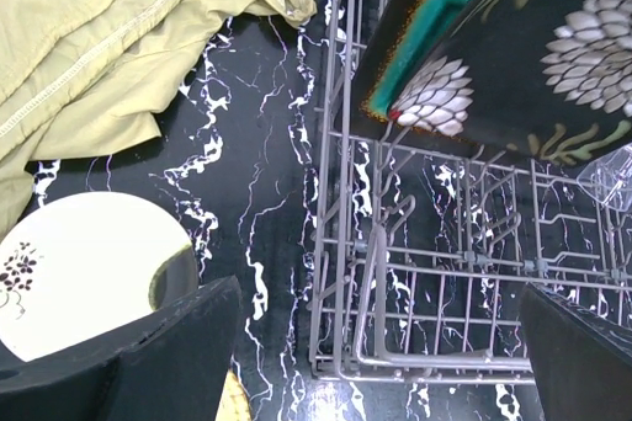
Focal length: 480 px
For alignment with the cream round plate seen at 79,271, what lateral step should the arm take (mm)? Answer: left 255 millimeters
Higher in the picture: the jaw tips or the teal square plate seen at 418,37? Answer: the teal square plate seen at 418,37
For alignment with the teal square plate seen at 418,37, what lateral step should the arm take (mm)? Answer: right 22 millimeters
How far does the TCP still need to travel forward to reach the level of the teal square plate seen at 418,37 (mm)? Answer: about 261 millimeters
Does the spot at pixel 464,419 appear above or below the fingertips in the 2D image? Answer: below
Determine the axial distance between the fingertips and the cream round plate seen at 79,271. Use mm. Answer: about 147 millimeters
